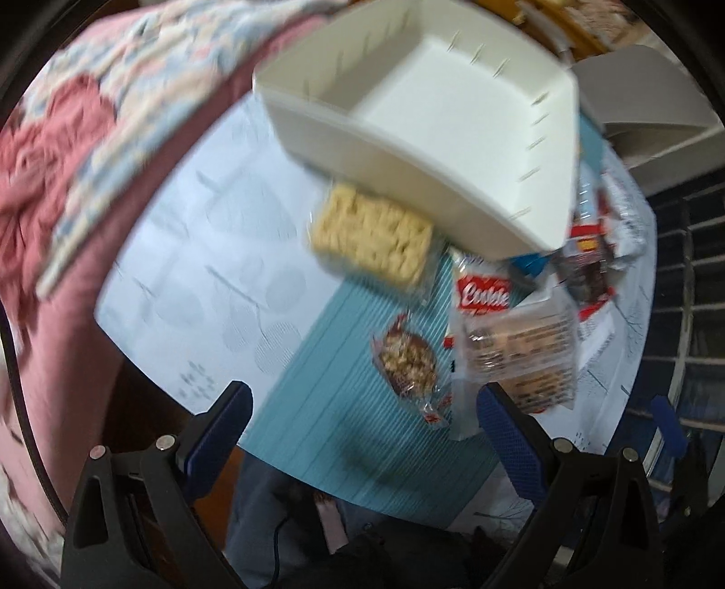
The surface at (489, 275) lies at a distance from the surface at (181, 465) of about 10 inches.
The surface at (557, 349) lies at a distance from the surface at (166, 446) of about 9 inches.
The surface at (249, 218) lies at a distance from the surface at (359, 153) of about 4 inches.
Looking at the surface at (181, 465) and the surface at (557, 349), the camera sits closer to the surface at (181, 465).
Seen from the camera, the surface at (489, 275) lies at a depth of 9 inches.
